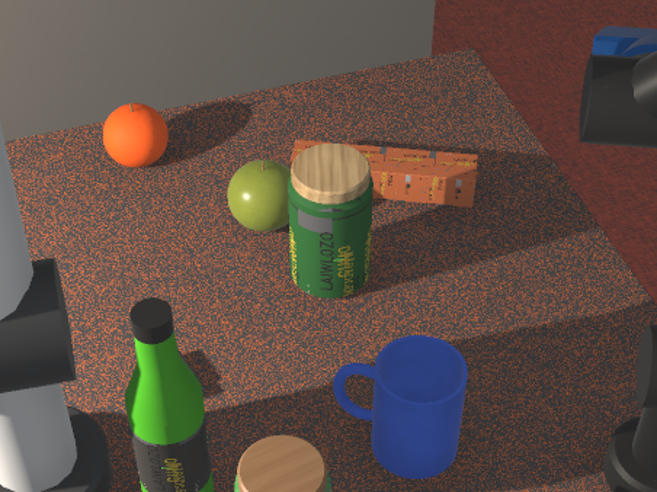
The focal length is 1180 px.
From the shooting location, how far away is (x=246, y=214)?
1.193 m

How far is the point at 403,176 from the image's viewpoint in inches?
48.90

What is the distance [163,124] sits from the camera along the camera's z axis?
128.6cm

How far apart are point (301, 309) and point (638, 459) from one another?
347 mm

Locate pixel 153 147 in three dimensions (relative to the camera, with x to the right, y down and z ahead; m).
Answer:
(-0.189, -0.107, 1.273)

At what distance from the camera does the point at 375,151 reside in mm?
1267

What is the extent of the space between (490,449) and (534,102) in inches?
75.71

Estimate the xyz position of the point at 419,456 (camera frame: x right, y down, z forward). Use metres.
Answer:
(0.076, 0.176, 0.988)

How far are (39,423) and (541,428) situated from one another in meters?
0.437

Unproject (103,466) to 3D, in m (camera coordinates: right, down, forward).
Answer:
(-0.188, 0.185, 0.977)

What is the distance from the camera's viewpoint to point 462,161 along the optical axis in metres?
1.254

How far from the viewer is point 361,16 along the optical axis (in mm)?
1571

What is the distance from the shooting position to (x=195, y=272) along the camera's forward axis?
1.190 metres

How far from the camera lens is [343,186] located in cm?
107.2

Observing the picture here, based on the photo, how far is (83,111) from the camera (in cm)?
153.0
